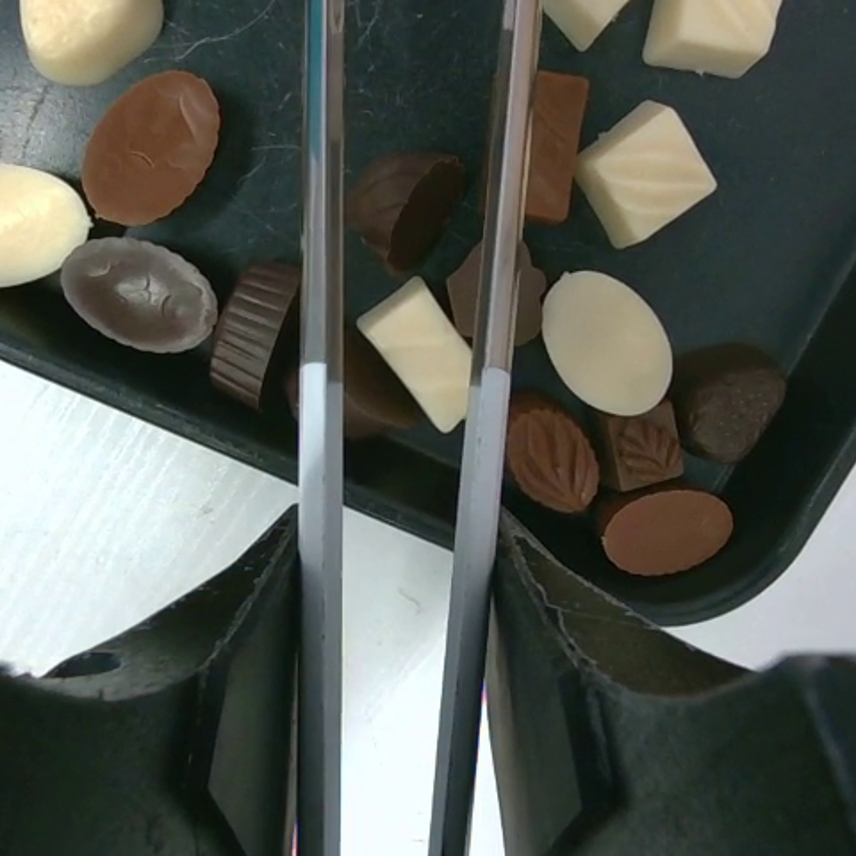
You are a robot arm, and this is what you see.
The longest side of the brown chocolate located at (667,525) is approximately 3.7 cm.
From where the picture was taken, the brown chocolate located at (667,525) is about 20.4 cm away.
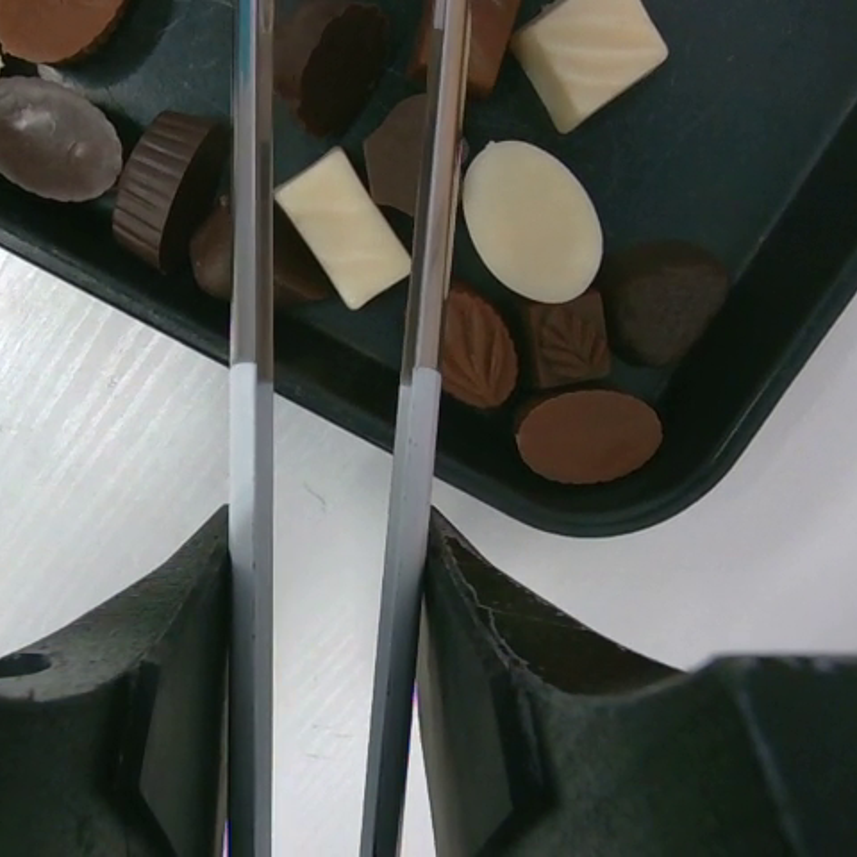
From where the picture was taken, the brown chocolate located at (174,170) is about 17.0 cm away.
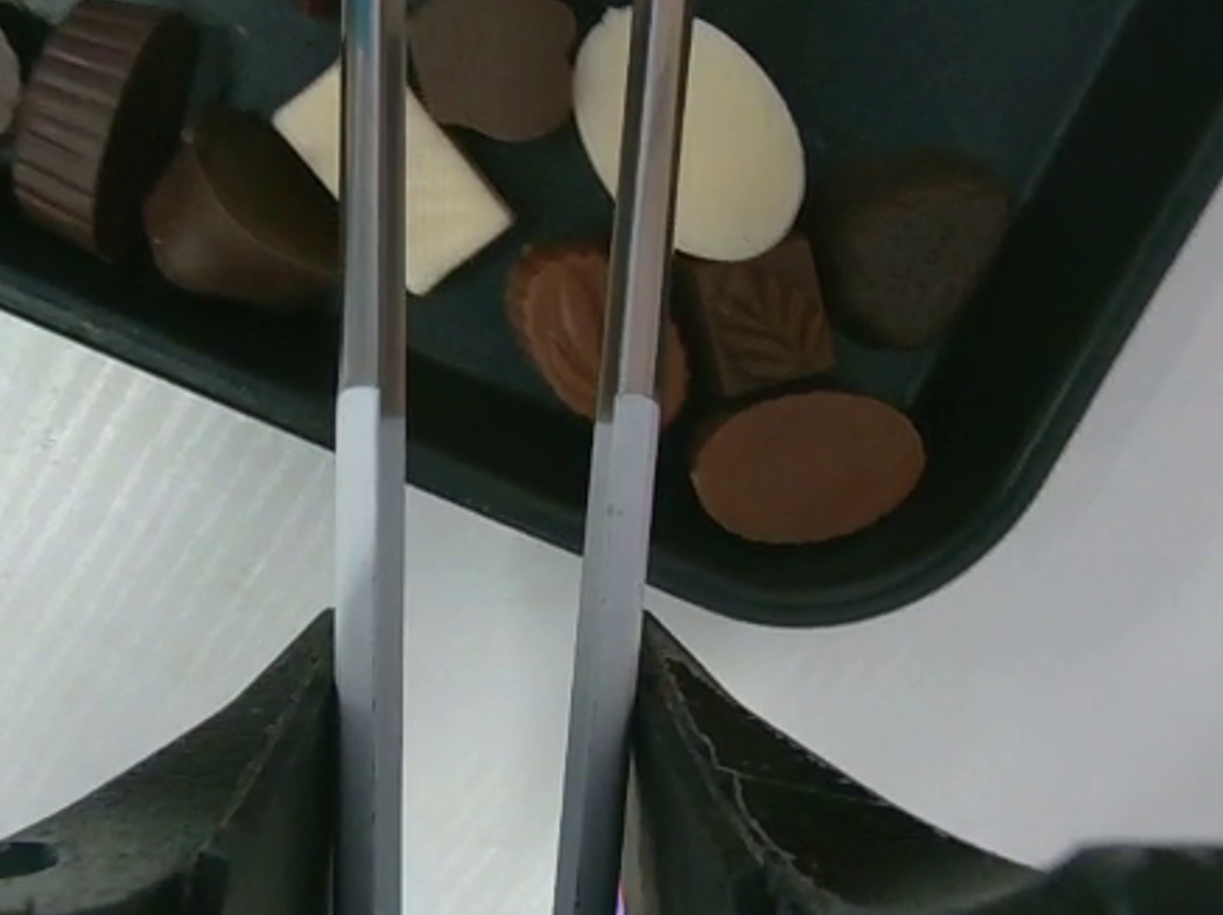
From where the picture was taken, the black tray is about 18.7 cm away.
